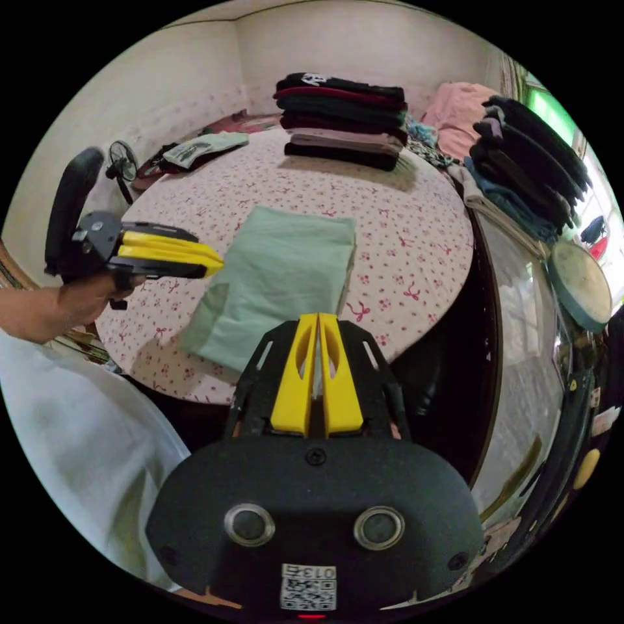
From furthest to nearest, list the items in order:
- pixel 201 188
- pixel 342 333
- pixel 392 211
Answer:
pixel 201 188, pixel 392 211, pixel 342 333

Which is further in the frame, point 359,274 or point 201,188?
point 201,188

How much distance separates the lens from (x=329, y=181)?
1.242ft

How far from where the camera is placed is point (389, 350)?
219 millimetres

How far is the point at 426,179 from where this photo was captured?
0.41 metres

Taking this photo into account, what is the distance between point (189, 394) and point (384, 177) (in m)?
0.64

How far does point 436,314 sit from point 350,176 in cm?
40.7

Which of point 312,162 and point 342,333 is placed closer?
point 342,333

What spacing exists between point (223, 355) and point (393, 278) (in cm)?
26.4

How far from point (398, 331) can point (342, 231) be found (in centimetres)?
17.7

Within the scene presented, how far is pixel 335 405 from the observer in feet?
0.21

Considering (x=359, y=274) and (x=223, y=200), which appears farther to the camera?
(x=223, y=200)

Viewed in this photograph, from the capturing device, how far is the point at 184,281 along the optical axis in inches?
10.78

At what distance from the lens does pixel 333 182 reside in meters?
0.38

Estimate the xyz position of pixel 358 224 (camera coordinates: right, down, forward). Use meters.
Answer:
(0.084, -0.173, 0.309)

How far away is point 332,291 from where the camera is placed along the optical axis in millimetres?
237

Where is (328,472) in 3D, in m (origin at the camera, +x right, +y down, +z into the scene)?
(0.004, 0.043, 0.040)

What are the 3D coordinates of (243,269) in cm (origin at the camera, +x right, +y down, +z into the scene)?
(-10.5, -7.3, 25.8)

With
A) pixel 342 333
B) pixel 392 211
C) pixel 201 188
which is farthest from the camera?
pixel 201 188

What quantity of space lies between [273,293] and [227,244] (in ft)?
0.50

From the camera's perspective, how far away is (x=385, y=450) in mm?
44

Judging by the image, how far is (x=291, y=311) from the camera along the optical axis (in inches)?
9.26

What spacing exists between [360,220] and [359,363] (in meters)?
0.32
